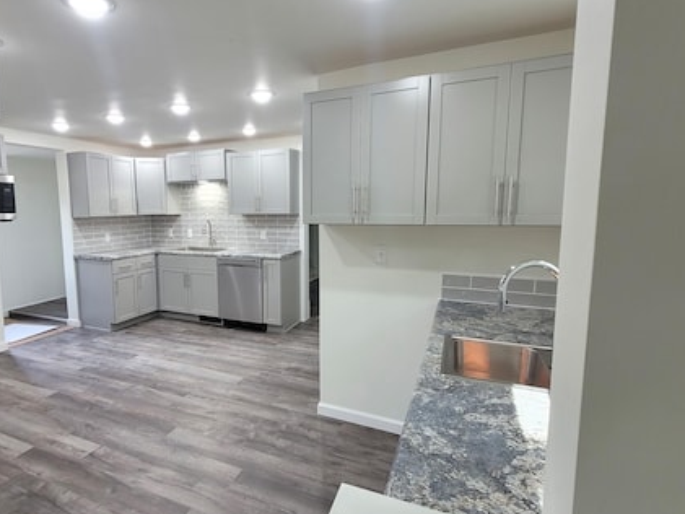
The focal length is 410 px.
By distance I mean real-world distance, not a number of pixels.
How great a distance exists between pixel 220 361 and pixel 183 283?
1.65 m

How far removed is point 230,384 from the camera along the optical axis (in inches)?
134

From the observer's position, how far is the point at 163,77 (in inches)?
103

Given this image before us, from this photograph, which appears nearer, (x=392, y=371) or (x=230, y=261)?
(x=392, y=371)

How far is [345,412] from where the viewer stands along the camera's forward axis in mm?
2911

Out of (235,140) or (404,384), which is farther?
(235,140)

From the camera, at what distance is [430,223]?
2.38 metres

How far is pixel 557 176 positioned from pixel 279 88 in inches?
77.0

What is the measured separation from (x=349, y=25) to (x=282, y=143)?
327 cm

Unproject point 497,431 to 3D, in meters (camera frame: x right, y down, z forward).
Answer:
(0.40, 0.47, 1.18)

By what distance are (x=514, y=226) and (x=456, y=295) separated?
515 mm

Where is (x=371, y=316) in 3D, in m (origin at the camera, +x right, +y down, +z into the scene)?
(0.17, 0.40, 2.81)

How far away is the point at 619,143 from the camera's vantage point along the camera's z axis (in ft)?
1.29

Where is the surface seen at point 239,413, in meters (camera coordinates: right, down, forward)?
(-0.77, 1.16, 2.93)

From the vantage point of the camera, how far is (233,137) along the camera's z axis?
16.8 ft

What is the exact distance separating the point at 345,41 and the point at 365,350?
1.90m

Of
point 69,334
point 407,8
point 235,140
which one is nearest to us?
point 407,8

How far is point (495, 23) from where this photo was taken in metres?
2.18

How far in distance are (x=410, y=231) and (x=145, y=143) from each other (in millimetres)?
4360

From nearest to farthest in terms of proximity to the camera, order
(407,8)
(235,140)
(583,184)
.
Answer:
(583,184)
(407,8)
(235,140)

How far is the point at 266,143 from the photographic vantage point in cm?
525

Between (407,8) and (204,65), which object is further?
(204,65)

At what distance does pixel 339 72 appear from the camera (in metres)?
2.68
